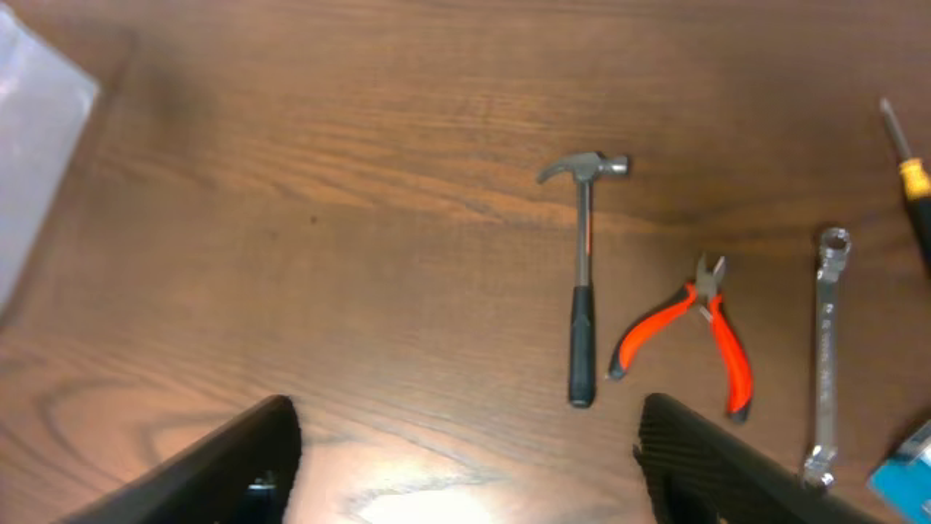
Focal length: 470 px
Question: what side of the gripper is the yellow-and-black screwdriver at pixel x=917, y=181 on, horizontally speaking, in this image?
Answer: Right

Question: Tell me: right or left, which direction moves the gripper away from the silver wrench at pixel x=835, y=237?
Answer: Left

Question: Picture the gripper moving 13 cm forward the way it points: would its fingertips end up short of the silver wrench at pixel x=835, y=237?
Answer: Yes

